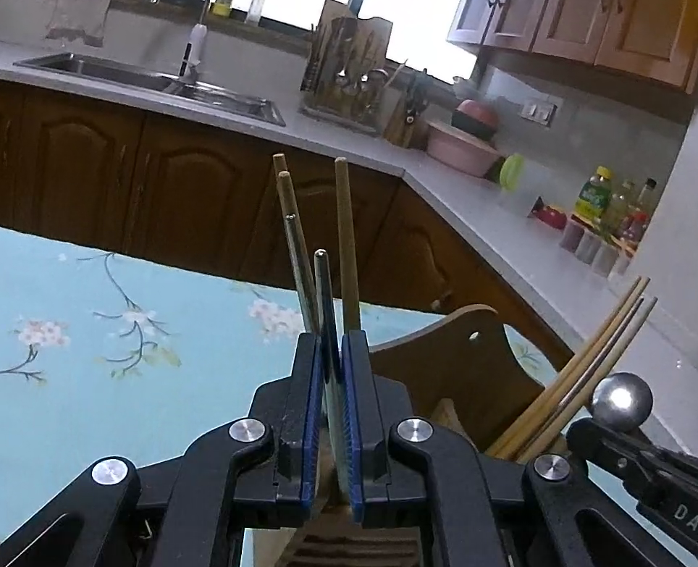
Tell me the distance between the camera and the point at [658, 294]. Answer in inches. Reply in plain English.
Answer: Measured from the camera, the point at [658, 294] is 29.6 inches away.
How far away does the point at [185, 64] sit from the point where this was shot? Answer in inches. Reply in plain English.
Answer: The depth at the point at [185, 64] is 50.0 inches.
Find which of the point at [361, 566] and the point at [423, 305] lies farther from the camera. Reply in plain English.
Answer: Between the point at [423, 305] and the point at [361, 566], the one that lies farther from the camera is the point at [423, 305].
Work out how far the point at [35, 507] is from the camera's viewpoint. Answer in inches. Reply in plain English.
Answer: The point at [35, 507] appears at a camera distance of 7.5 inches.
